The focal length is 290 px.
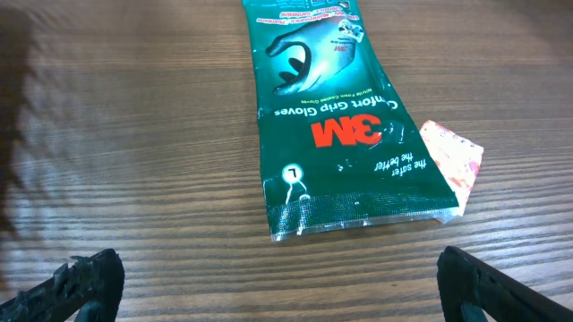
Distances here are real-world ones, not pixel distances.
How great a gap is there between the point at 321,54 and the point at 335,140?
108mm

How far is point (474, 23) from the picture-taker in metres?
0.39

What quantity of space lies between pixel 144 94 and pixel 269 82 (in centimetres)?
11.6

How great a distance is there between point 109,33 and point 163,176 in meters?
0.18

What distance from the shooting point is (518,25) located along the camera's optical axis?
1.298 ft

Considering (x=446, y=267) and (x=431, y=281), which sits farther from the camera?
(x=431, y=281)

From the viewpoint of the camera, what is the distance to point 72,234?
7.91 inches

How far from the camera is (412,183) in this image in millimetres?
220

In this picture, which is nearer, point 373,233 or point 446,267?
point 446,267

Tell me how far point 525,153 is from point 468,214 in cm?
10.7

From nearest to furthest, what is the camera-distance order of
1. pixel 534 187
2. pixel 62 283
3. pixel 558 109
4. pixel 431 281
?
pixel 62 283 < pixel 431 281 < pixel 534 187 < pixel 558 109

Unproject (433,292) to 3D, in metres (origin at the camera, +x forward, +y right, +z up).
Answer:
(0.212, 0.108, -0.097)

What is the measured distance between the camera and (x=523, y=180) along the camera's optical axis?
0.27 meters

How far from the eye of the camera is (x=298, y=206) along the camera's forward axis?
8.15 inches

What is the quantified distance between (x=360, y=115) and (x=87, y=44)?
0.905 feet

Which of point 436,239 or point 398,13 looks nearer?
point 436,239

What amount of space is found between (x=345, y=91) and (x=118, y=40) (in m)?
0.23

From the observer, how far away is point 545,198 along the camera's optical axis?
0.866ft

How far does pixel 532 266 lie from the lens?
231 mm

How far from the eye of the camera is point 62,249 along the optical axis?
19.6 cm

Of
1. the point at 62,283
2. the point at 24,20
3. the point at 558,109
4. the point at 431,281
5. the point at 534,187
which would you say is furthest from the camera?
the point at 558,109

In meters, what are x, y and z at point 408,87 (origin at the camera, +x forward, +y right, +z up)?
(0.312, 0.131, 0.080)

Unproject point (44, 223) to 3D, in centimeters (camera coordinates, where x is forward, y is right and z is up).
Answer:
(20.2, -17.1, -4.3)
